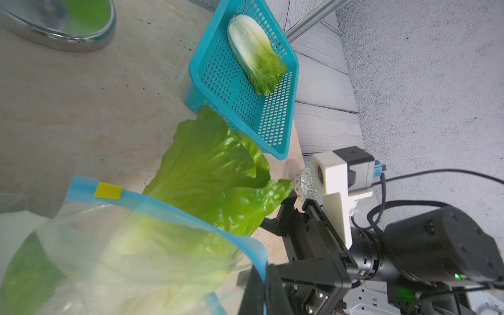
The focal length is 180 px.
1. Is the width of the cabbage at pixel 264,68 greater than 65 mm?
Yes
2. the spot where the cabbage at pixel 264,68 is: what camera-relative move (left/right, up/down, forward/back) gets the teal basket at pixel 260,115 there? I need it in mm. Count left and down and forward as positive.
-11, -94, -59
